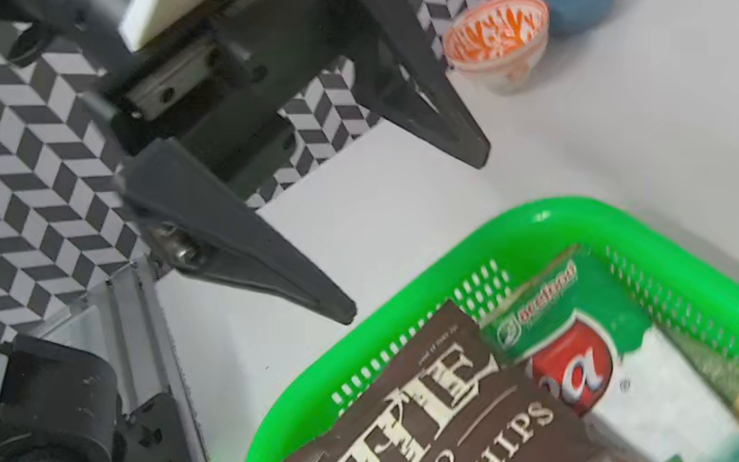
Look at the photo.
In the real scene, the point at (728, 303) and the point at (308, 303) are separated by 20.6 cm, point to point.
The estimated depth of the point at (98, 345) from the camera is 64.4 cm.
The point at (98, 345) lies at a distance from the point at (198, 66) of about 48.1 cm.
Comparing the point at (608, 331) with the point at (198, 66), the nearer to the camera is the point at (198, 66).
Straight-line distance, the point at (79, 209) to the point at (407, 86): 51.2 cm.
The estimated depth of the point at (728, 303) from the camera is 27.4 cm.
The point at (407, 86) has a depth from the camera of 25.5 cm.
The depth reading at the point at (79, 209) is 67.1 cm.
